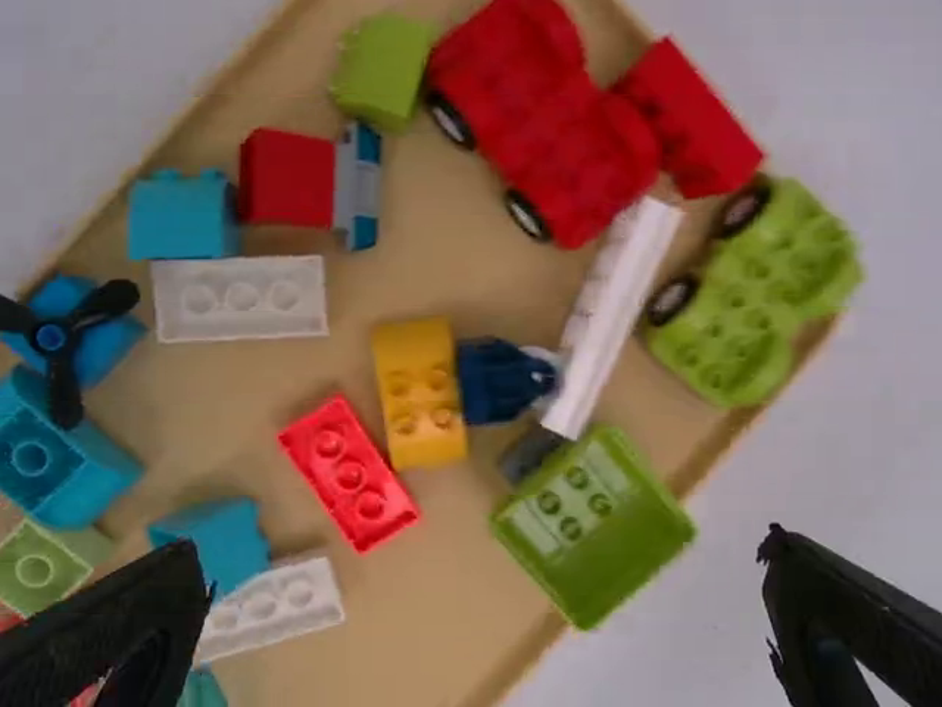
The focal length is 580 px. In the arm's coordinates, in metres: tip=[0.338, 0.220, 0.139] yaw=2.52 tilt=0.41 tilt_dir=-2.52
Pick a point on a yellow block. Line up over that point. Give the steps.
Yellow block: at (418, 392)
Going straight down, the gripper lands at: (437, 420)
Error right in the picture ≈ -0.007 m
Error up in the picture ≈ 0.011 m
Picture right, in the arm's axes = (cos(yaw), sin(yaw)) = (cos(2.52), sin(2.52)) = (-0.813, 0.582)
Picture up, in the arm's axes = (-sin(yaw), cos(yaw)) = (-0.582, -0.813)
Move = error right × picture right + error up × picture up = -0.007 × (-0.813, 0.582) + 0.011 × (-0.582, -0.813) = (-0.001, -0.013) m
Target = tip + move = (0.338, 0.220) + (-0.001, -0.013) = (0.337, 0.207) m
Distance to move = √((-0.001)² + (-0.013)²) = 0.013 m
Lined up before the move (within 0.02 m)? 0.013 < 0.02, so yes
